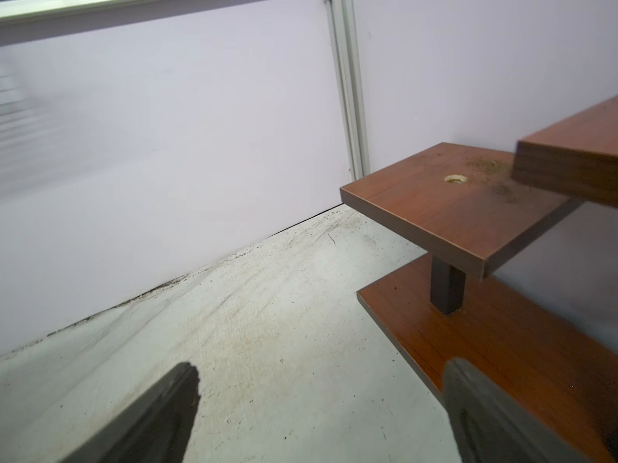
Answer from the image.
which farther the spot at x=142, y=438 vs the spot at x=278, y=284 - the spot at x=278, y=284
camera depth of the spot at x=66, y=236 - 39.2 cm
depth at the spot at x=279, y=53 - 41.2 cm
the spot at x=111, y=201 camera depth - 39.7 cm
measured distance the spot at x=111, y=201 to the spot at x=91, y=305 - 17.3 cm
the spot at x=91, y=305 minus the spot at x=597, y=25 depth - 26.7 cm
